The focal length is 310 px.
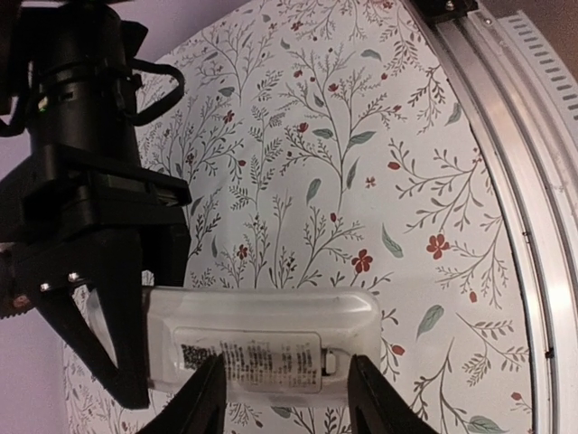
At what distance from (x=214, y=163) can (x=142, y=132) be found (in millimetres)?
219

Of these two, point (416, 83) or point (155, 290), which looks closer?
point (155, 290)

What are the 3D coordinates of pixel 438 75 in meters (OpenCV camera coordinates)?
(0.149, -0.134, 0.257)

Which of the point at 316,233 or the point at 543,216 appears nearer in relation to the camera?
the point at 543,216

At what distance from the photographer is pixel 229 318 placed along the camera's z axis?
106mm

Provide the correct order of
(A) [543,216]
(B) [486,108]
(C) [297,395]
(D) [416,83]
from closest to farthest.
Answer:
(C) [297,395]
(A) [543,216]
(B) [486,108]
(D) [416,83]

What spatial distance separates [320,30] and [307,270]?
301mm

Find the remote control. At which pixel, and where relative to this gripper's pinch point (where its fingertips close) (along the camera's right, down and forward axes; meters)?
(271, 321), offset (-0.006, -0.015, 0.011)

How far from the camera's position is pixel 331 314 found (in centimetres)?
10.2

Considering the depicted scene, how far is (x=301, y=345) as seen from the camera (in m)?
0.099

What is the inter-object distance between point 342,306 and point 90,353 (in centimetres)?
10.8

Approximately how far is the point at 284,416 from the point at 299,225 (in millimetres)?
178

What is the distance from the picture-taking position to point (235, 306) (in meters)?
0.108

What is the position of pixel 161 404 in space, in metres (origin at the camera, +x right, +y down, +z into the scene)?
(-0.152, 0.233, 0.304)

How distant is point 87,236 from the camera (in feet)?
0.297

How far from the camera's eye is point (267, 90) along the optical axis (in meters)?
0.360

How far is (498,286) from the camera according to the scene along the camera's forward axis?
188mm

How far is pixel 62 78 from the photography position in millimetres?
105
